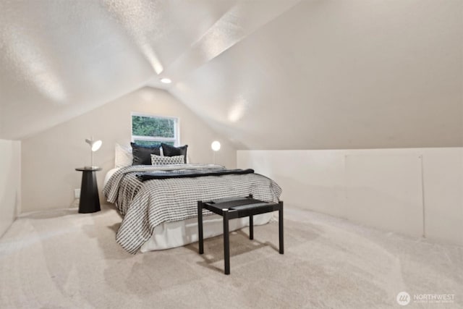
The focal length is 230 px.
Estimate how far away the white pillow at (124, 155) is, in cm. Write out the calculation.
Edges: (118, 143), (118, 167)
Actual size ≈ 38.7 cm
Apparent size = 167 - 143 = 24 px
Distance from the camera = focal length * actual size / apparent size = 230 * 38.7 / 24 = 370.9 cm
